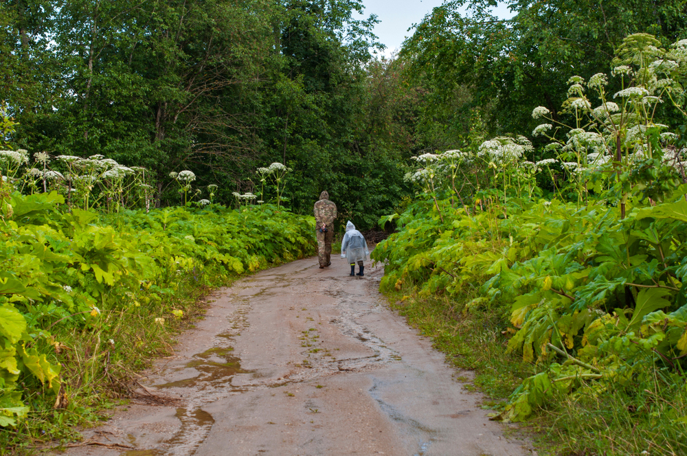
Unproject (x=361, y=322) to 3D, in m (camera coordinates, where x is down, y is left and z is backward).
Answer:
(1.33, -0.25, -7.71)

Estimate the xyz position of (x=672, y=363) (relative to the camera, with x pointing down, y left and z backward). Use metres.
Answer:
(0.86, -2.08, -3.47)

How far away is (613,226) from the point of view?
14.5ft

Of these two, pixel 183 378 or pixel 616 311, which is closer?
pixel 616 311

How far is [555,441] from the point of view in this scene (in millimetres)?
3467

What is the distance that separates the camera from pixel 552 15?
16.2m

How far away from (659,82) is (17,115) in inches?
678

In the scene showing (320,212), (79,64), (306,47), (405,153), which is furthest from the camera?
(405,153)

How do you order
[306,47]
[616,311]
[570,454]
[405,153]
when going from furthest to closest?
[405,153] > [306,47] > [616,311] > [570,454]

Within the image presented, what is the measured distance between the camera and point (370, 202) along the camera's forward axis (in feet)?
91.2

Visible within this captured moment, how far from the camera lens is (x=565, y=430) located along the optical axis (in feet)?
11.6

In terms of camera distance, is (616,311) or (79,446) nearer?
(79,446)

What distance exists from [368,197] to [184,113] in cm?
998

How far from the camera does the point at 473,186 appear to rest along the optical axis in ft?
40.8

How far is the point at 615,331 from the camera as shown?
3.92m

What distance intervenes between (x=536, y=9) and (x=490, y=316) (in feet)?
42.8

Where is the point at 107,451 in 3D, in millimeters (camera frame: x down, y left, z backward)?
(1409, 1487, -3455)

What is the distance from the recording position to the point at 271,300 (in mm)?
9453

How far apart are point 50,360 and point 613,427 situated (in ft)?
13.1

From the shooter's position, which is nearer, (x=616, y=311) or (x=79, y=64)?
(x=616, y=311)

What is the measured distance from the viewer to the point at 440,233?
368 inches

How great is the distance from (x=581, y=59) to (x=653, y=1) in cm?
222

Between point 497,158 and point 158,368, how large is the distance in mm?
5780
